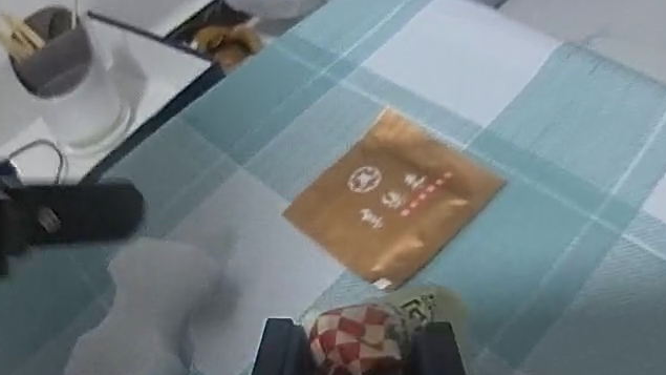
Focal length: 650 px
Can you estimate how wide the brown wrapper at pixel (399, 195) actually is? The physical width of the brown wrapper at pixel (399, 195) comes out to 62mm.
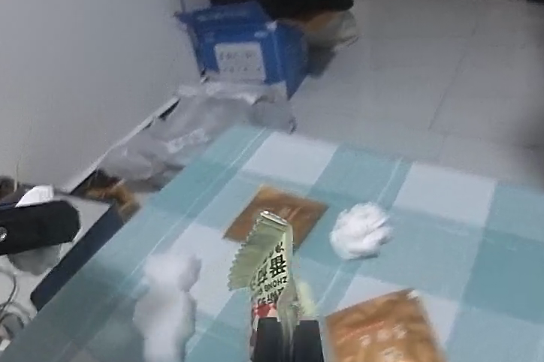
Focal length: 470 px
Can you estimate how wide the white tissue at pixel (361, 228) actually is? The physical width of the white tissue at pixel (361, 228) comes out to 42mm.
